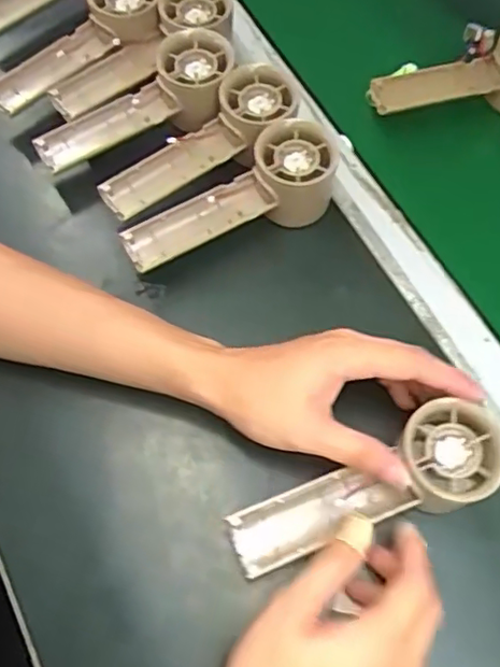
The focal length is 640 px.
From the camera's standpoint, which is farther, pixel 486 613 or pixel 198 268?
pixel 198 268

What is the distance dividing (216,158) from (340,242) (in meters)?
0.110

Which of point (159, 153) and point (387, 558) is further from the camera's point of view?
point (159, 153)

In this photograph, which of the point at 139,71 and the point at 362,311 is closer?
the point at 362,311

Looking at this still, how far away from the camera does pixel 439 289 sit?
458 mm

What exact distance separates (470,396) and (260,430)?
119mm

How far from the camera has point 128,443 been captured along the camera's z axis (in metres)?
0.401

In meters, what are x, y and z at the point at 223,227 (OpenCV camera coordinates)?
(-0.019, -0.074, 0.447)

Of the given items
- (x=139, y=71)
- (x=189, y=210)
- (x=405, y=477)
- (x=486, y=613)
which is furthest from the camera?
(x=139, y=71)

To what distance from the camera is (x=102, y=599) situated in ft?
1.217

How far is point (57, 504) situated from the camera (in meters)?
0.388

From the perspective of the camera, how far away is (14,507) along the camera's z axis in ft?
1.274

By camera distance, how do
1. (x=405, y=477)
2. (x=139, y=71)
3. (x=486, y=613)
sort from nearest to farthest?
(x=405, y=477), (x=486, y=613), (x=139, y=71)

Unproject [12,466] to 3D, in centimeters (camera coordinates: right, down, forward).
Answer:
(-14.4, 8.0, 39.8)

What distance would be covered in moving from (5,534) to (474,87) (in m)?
0.461

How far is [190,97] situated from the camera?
0.469 m

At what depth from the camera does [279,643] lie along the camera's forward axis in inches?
11.83

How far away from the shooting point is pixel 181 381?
381 millimetres

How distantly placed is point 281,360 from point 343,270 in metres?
0.126

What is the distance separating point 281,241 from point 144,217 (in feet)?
0.329

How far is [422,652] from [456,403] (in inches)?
5.07

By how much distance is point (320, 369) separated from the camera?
355 millimetres

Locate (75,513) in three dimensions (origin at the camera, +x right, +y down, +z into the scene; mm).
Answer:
(-102, 106, 386)
